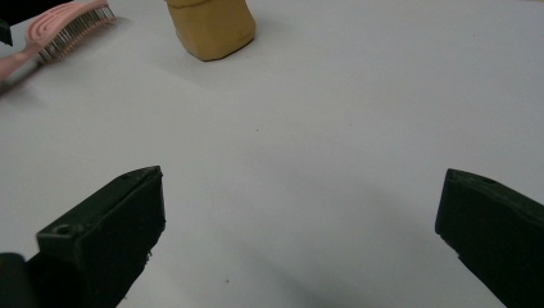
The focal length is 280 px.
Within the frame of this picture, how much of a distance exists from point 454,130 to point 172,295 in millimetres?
199

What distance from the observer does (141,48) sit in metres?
0.346

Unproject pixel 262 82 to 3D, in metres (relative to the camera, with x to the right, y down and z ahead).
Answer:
(-0.008, -0.065, 0.256)

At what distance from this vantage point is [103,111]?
0.884 feet

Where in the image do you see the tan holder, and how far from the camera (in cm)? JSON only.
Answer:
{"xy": [212, 25], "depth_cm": 26.7}

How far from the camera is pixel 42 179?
0.220 meters

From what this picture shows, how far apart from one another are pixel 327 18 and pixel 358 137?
19.2cm

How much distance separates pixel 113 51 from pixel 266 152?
28.2cm

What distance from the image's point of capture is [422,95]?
8.28 inches

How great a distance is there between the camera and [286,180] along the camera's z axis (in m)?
0.181

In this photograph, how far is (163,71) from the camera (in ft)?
0.980

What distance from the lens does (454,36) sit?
0.256m

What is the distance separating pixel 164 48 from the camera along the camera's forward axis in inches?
13.19

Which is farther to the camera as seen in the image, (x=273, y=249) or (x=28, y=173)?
(x=28, y=173)

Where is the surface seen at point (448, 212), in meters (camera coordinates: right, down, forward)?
(0.052, 0.017, 0.082)

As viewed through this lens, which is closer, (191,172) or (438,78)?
(191,172)

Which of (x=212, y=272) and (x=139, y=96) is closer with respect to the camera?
(x=212, y=272)

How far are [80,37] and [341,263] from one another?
44.6 cm
